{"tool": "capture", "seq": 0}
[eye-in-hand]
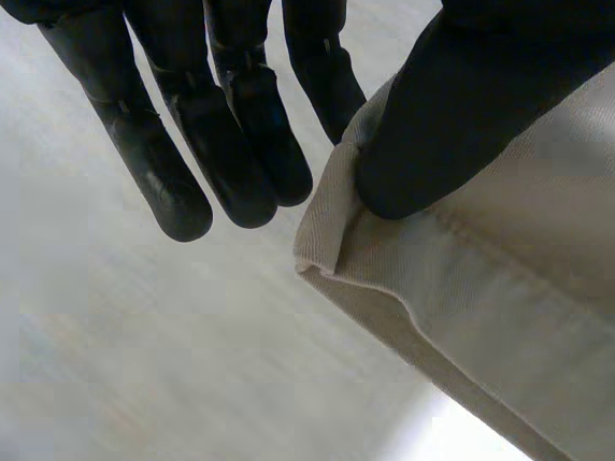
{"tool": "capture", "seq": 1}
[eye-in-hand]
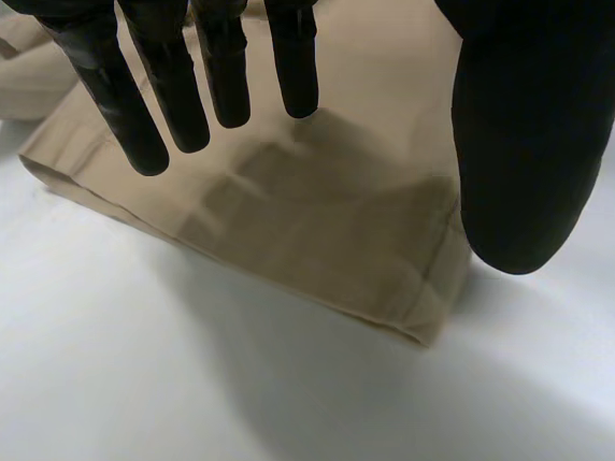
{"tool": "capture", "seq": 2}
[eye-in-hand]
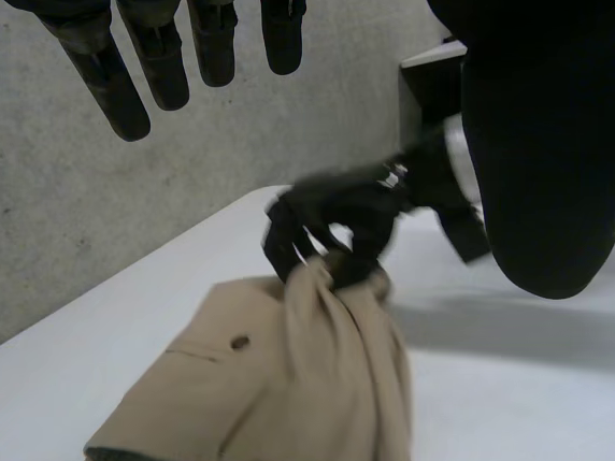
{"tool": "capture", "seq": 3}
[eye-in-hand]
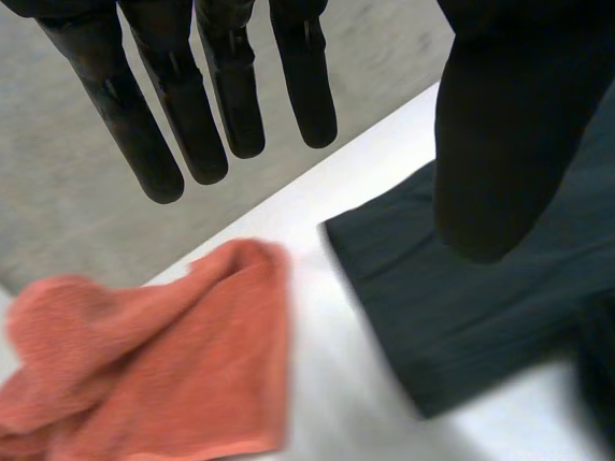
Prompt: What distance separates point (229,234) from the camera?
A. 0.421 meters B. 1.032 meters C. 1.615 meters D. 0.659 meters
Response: D. 0.659 meters

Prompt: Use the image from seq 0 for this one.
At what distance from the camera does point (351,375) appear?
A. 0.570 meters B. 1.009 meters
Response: A. 0.570 meters

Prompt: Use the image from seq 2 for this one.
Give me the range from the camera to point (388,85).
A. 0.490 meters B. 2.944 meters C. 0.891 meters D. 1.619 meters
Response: D. 1.619 meters

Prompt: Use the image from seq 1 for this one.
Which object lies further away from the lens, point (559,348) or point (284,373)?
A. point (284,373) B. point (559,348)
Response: A. point (284,373)

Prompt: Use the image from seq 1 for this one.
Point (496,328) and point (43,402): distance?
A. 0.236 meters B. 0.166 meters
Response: B. 0.166 meters

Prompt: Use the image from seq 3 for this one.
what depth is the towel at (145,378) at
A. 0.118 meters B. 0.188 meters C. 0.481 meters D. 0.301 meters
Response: D. 0.301 meters

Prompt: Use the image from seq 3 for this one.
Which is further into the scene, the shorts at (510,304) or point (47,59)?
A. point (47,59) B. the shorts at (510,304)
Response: A. point (47,59)

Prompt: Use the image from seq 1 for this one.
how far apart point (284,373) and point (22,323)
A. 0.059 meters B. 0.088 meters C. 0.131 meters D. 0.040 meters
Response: C. 0.131 meters

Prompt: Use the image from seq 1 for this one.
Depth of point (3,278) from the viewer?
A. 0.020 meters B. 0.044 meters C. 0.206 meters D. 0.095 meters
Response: C. 0.206 meters

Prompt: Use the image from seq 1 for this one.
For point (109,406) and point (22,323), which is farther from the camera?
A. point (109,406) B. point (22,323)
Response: B. point (22,323)

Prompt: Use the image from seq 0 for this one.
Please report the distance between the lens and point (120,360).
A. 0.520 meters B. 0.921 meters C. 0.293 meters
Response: A. 0.520 meters

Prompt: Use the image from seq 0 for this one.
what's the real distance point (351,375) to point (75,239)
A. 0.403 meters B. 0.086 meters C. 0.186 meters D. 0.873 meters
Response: A. 0.403 meters

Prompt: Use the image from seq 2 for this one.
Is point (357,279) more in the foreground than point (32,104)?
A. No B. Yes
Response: B. Yes

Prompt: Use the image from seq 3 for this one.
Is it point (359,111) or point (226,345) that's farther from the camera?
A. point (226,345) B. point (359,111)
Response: B. point (359,111)

